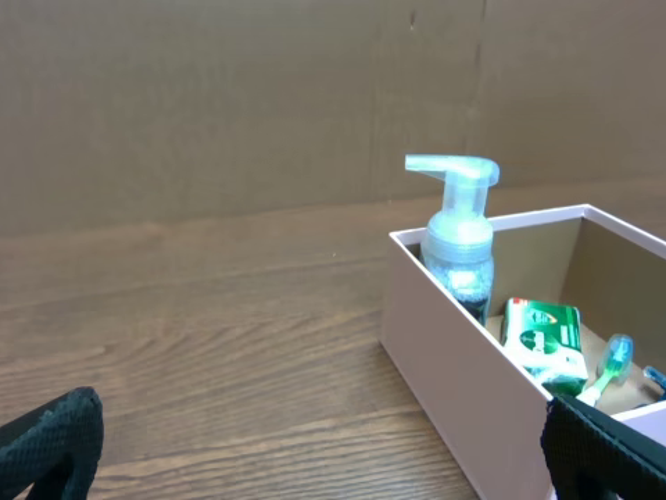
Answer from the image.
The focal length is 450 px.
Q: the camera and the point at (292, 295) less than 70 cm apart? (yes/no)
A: Yes
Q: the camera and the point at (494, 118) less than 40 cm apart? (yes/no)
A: No
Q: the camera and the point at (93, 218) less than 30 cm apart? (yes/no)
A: No
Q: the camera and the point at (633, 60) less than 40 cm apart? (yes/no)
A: No
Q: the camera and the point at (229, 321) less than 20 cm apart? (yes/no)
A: No
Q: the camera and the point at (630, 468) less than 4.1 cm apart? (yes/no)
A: No
